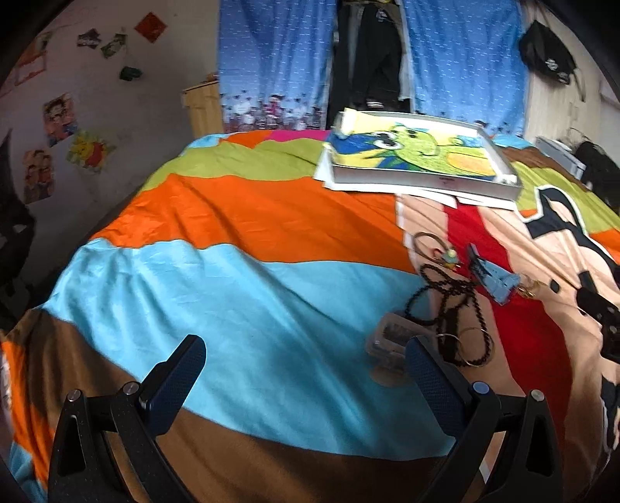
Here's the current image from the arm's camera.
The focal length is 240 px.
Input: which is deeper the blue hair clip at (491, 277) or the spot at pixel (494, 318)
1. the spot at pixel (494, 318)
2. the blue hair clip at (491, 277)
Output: 2.
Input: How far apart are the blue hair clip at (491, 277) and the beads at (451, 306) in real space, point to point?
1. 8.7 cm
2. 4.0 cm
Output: 1.
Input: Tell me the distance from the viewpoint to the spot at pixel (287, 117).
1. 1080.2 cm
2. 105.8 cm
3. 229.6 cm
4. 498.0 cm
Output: 2.
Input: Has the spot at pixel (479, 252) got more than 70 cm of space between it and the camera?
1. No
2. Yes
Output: 1.
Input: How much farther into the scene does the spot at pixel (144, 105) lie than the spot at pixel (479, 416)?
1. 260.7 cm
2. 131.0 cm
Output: 2.
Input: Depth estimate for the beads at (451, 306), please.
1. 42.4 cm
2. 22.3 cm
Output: 2.
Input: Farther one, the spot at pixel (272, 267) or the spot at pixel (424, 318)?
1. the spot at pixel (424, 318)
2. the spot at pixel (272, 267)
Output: 2.
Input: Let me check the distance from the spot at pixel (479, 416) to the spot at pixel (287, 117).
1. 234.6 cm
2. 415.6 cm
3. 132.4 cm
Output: 3.
